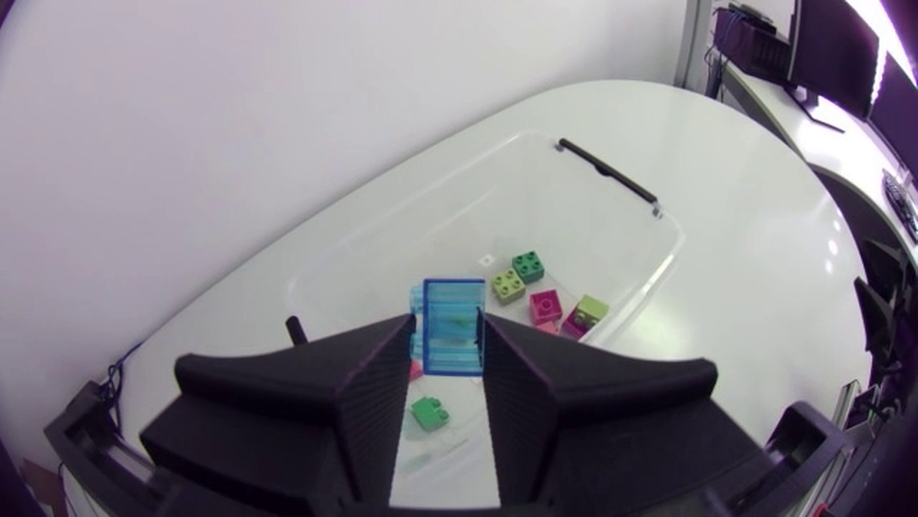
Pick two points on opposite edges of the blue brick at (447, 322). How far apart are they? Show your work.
Physical size: about 3.3 cm
Endpoints: (447, 279), (447, 374)
Size in pixels = 374 - 279 = 95 px
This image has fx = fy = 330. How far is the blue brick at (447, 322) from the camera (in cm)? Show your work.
Distance = focal length * physical size / size in pixels = 330 * 3.3 / 95 = 11.5 cm
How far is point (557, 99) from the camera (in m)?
0.65
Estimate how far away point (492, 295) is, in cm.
39.1
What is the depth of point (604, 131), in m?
0.56
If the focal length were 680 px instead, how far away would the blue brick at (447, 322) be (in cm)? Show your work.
Distance = focal length * physical size / size in pixels = 680 * 3.3 / 95 = 23.6 cm
